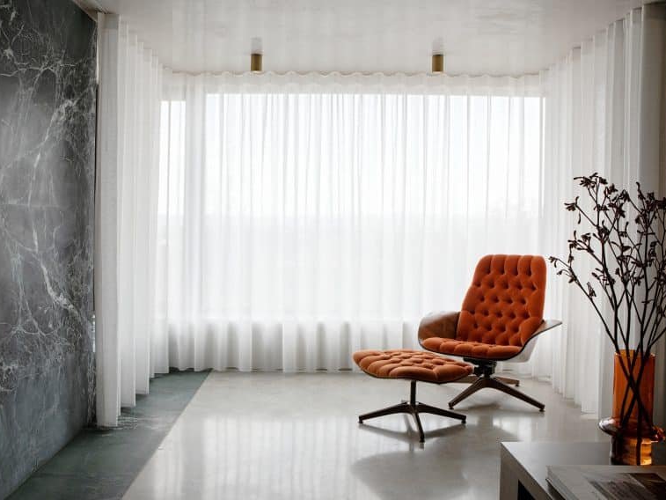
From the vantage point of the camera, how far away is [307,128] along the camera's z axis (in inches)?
230

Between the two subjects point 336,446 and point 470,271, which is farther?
point 470,271

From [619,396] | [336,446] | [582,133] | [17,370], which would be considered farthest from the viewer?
[582,133]

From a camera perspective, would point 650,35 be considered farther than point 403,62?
No

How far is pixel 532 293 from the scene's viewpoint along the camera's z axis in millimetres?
4864

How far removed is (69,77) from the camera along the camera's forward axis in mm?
3744

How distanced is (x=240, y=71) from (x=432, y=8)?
7.05ft

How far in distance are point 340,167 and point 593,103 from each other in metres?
2.10

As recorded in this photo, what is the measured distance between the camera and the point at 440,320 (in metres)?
5.05

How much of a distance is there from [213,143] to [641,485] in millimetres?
4657

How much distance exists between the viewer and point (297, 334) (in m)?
5.89

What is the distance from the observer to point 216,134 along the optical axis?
5.83 meters

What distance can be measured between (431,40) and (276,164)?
1.73 meters

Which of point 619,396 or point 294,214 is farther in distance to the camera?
point 294,214

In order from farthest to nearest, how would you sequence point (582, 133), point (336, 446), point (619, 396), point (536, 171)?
point (536, 171), point (582, 133), point (336, 446), point (619, 396)

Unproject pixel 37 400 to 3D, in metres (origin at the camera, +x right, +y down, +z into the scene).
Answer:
(-1.49, 0.76, 3.37)

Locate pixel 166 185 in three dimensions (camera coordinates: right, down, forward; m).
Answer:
(-1.42, -0.55, 5.74)

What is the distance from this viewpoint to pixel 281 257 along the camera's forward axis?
19.2 ft

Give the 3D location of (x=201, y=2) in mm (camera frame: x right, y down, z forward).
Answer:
(-789, -1490, 4038)

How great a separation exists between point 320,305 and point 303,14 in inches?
101

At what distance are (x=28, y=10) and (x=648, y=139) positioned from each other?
3.45 m

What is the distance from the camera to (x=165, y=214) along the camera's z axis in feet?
18.9

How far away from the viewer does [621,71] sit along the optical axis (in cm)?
429
